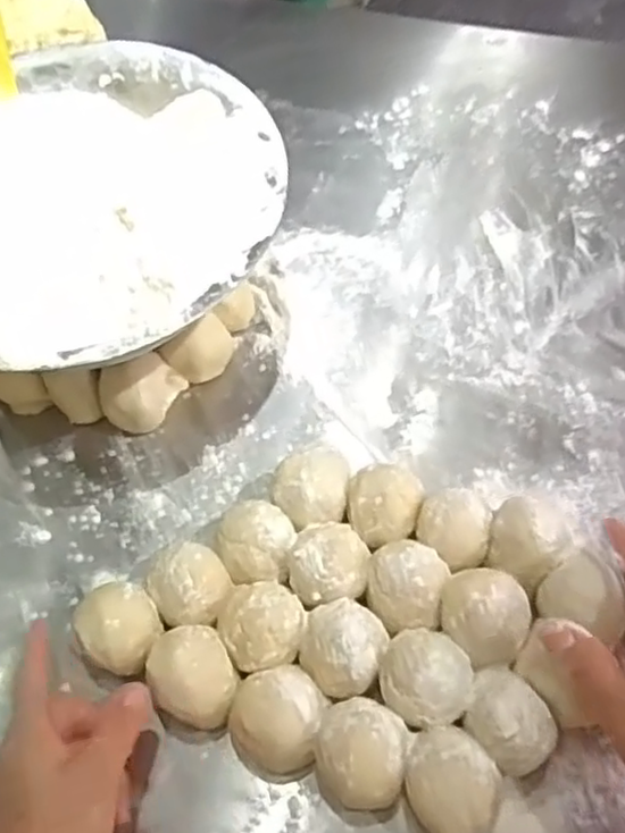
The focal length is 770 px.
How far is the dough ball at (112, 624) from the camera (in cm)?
45.9
